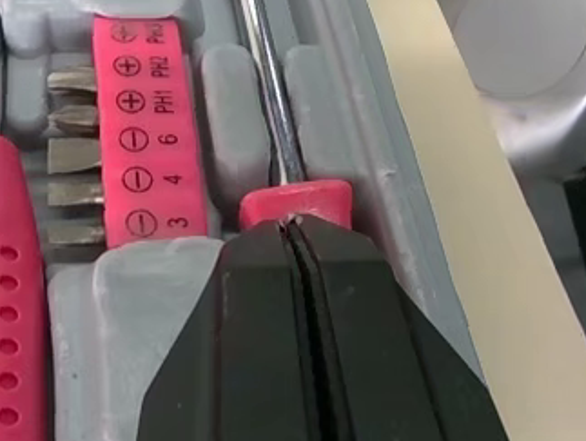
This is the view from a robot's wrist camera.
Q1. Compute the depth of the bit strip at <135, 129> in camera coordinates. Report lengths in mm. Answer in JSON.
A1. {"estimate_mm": 118}

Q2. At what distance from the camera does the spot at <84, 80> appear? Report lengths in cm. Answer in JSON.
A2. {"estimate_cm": 12.4}

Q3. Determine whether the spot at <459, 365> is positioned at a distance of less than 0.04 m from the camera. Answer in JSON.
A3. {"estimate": false}

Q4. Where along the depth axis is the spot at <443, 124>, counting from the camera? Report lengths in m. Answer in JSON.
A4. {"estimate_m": 0.148}

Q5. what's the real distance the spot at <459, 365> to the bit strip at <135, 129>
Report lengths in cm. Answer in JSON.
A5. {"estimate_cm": 7.1}

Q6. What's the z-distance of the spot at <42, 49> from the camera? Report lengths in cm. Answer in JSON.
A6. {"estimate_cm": 12.6}

